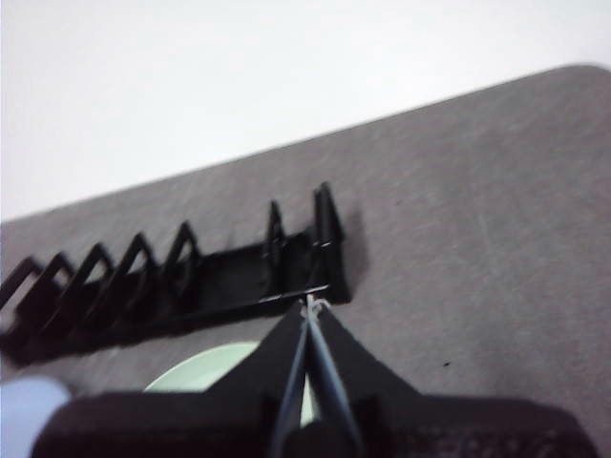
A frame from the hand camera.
Operator: relative position of the green plate at (215, 366) wrt fingertips in gripper coords
Answer in millimetres.
Robot: The move is 90 millimetres to the left, 189 millimetres down and 217 millimetres forward.
